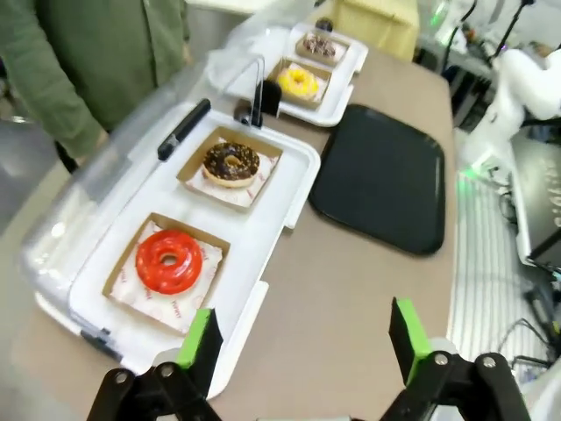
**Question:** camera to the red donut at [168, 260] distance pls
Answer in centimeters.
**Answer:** 41.4 centimeters

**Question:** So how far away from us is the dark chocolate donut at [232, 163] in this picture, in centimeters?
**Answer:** 51.6 centimeters

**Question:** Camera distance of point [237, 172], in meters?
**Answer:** 0.497 meters

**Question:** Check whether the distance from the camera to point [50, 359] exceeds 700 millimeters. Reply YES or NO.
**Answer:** NO

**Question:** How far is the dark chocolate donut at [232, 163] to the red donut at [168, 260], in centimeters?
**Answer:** 19.6 centimeters

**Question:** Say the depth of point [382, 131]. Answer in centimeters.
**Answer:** 67.0 centimeters

